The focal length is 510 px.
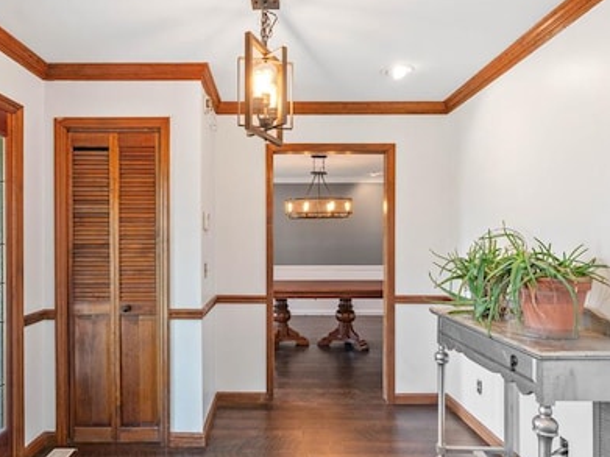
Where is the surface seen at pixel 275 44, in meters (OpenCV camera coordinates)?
(-0.18, -1.04, 2.99)

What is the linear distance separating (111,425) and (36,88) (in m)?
2.22

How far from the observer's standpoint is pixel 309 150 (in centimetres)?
423

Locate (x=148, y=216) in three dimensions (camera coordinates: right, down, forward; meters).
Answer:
(-1.02, -0.08, 3.30)

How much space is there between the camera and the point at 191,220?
10.8 ft

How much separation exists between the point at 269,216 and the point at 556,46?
2.28m

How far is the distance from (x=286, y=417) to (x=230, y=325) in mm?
862

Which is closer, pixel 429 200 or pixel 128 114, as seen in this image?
pixel 128 114

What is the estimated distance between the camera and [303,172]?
8.22 metres

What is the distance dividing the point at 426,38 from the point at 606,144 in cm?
116

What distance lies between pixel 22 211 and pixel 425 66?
2675 mm

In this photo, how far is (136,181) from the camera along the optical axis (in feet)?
10.9

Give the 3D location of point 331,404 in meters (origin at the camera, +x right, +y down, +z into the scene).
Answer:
(0.21, 1.43, 4.12)

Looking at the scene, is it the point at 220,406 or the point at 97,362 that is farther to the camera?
the point at 220,406

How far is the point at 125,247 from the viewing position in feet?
10.8

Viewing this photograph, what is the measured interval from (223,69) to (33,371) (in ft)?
7.52

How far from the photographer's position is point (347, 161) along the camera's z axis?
24.2ft

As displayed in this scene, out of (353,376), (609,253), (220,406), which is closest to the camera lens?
(609,253)

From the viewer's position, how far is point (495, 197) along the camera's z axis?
346 centimetres

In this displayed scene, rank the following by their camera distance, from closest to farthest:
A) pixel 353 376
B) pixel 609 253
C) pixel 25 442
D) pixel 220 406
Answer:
1. pixel 609 253
2. pixel 25 442
3. pixel 220 406
4. pixel 353 376

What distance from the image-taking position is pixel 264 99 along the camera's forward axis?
2.13 metres

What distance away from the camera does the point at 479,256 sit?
254 cm

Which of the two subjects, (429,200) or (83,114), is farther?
(429,200)
